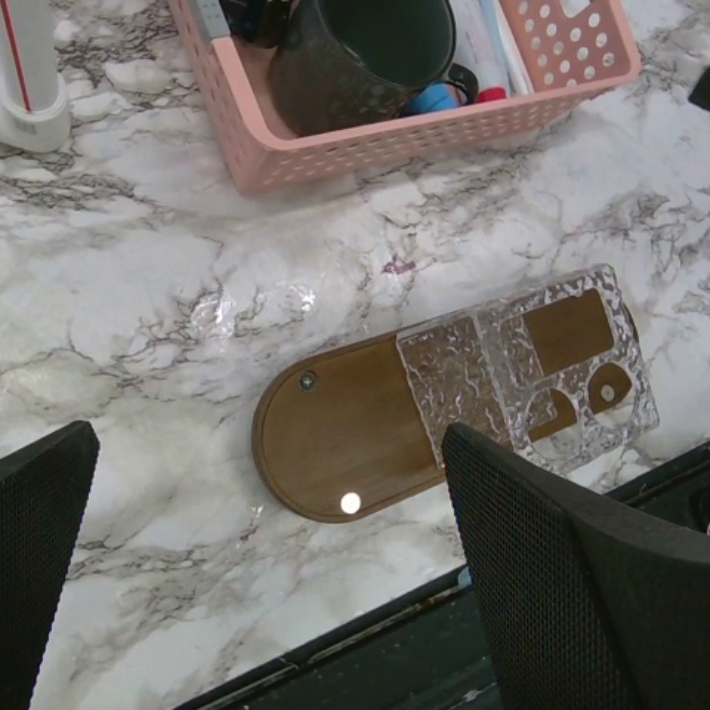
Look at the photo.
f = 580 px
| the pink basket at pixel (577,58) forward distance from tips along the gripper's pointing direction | 361mm. |
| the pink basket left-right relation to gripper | Right. |
